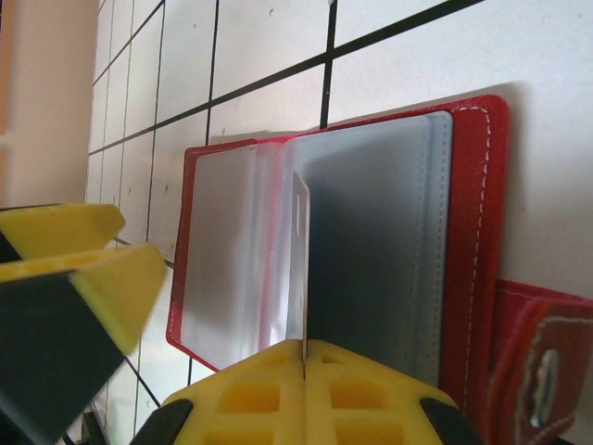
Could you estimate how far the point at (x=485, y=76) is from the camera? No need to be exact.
The camera sees the point at (x=485, y=76) at a depth of 9cm.

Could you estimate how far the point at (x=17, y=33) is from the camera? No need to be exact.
The camera sees the point at (x=17, y=33) at a depth of 52cm.

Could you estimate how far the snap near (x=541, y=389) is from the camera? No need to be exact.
The camera sees the snap near (x=541, y=389) at a depth of 7cm.

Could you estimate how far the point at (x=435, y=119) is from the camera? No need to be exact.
The camera sees the point at (x=435, y=119) at a depth of 9cm.

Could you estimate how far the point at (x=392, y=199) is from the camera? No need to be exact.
The camera sees the point at (x=392, y=199) at a depth of 10cm.

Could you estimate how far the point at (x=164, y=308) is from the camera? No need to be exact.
The camera sees the point at (x=164, y=308) at a depth of 25cm.

